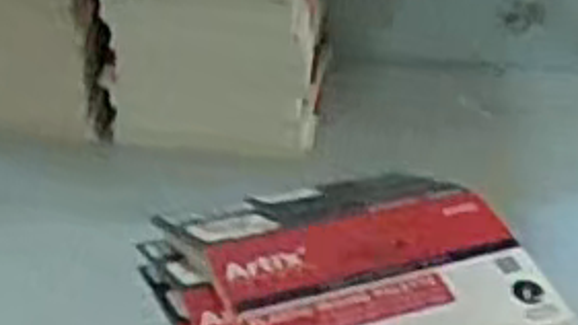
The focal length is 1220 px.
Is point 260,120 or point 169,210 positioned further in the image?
point 260,120

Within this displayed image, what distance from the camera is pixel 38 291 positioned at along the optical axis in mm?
566

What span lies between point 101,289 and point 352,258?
191 millimetres

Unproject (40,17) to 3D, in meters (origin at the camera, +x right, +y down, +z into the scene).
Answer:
(-0.131, -0.077, 0.652)

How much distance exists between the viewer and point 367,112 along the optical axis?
794mm

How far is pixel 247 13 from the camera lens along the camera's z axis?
644 mm

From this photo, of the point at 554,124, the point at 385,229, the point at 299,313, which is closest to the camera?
the point at 299,313

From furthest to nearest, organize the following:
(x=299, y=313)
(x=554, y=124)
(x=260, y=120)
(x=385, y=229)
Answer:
(x=554, y=124), (x=260, y=120), (x=385, y=229), (x=299, y=313)

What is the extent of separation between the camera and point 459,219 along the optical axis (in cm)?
41.3

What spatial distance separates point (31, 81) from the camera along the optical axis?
2.189 feet

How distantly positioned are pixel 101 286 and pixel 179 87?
0.14 meters

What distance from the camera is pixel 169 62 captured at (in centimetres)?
64.8

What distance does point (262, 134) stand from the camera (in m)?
0.66

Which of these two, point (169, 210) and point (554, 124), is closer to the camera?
point (169, 210)

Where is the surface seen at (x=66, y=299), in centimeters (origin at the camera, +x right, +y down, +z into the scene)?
(-9.9, 6.1, 56.0)

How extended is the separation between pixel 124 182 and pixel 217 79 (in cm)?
7.2

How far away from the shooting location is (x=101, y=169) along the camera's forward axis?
0.65 meters

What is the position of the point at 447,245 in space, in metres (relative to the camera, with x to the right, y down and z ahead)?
(0.052, 0.028, 0.404)

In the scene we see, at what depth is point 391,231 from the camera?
0.41 m

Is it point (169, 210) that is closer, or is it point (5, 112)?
point (169, 210)

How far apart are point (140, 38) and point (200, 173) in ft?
0.26

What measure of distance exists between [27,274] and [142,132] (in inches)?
4.70

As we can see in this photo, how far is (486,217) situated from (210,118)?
26.8 cm
